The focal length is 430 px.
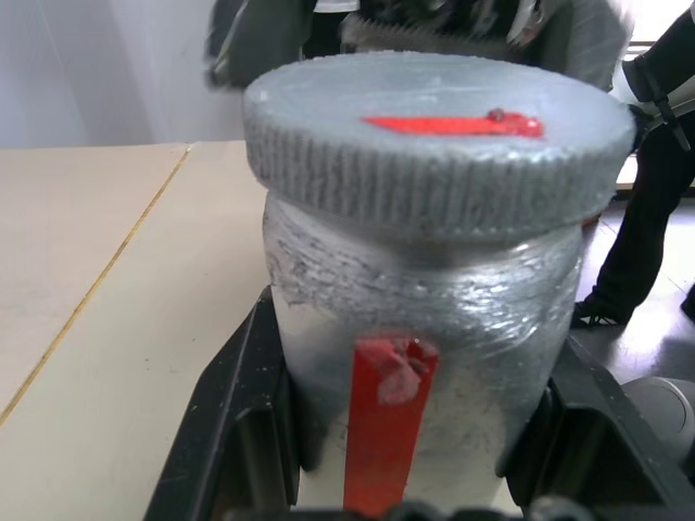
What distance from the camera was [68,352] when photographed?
11.71 inches

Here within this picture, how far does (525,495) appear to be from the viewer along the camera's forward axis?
0.222ft

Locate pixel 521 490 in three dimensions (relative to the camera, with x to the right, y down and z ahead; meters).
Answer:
(0.028, 0.037, 0.068)

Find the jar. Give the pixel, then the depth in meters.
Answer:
(424, 327), 0.052 meters

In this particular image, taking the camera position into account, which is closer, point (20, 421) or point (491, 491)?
point (491, 491)

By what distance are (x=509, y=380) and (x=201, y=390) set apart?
42 millimetres

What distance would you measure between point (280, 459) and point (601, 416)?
0.148ft

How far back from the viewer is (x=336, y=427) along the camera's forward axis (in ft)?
0.200

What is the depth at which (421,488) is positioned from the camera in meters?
0.064

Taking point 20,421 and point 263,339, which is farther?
point 20,421

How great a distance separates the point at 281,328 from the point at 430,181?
0.030 meters

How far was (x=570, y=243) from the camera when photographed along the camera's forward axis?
0.055m

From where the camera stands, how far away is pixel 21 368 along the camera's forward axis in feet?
0.940

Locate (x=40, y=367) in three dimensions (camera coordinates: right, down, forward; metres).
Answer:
(-0.208, 0.071, 0.286)

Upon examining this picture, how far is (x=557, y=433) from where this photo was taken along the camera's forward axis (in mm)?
60

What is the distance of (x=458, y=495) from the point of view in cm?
6.6

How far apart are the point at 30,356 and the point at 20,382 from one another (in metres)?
0.024
